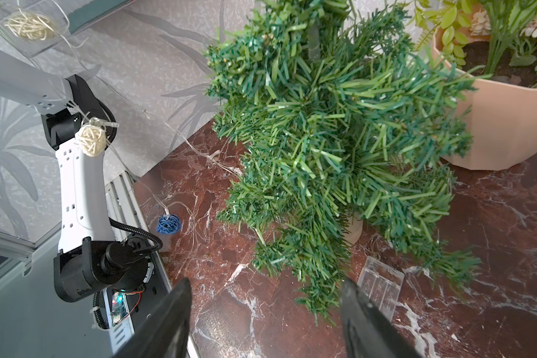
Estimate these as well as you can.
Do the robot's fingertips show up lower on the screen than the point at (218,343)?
No.
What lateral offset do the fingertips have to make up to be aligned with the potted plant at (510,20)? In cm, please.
Probably 29.7 cm right.
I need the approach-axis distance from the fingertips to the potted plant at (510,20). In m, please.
Looks like 0.255 m.
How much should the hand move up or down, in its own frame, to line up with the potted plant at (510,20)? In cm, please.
Go 10.7 cm up.
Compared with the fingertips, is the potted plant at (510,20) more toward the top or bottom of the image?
The potted plant at (510,20) is closer to the top edge than the fingertips.
